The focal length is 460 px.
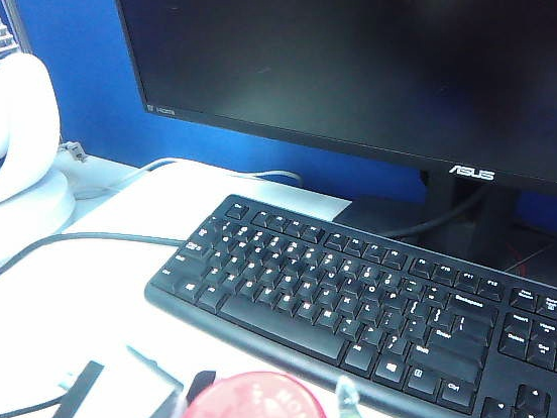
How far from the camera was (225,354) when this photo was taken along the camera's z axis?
377 mm

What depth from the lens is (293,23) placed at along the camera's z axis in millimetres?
333

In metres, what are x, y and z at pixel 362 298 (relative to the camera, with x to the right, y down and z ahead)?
(0.071, 0.075, 0.382)

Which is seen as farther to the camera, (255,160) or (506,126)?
(255,160)

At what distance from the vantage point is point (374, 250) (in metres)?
0.420

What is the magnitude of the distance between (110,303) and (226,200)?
0.156 meters

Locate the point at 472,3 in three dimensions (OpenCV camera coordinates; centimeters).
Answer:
(11.4, -12.1, 26.8)

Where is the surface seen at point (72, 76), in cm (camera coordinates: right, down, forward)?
(-31.5, -20.3, 72.5)

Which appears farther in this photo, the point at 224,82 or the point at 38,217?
the point at 38,217

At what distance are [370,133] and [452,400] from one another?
7.93 inches

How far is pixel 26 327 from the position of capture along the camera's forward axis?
0.414 metres

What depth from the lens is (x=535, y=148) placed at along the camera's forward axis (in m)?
0.297

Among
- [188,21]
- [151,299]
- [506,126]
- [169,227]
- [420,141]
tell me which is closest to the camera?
[506,126]

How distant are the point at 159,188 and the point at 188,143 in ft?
0.344

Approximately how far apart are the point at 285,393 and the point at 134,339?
34.1 centimetres

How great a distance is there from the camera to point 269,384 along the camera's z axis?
0.290ft

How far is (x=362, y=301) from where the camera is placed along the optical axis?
1.249 ft

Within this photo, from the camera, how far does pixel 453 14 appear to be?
277 millimetres

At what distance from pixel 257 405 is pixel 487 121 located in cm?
27.8

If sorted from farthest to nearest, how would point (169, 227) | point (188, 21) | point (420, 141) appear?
1. point (169, 227)
2. point (188, 21)
3. point (420, 141)

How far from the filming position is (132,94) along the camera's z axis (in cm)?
67.5

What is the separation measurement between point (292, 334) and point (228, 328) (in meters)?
0.055

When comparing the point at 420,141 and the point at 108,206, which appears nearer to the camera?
the point at 420,141
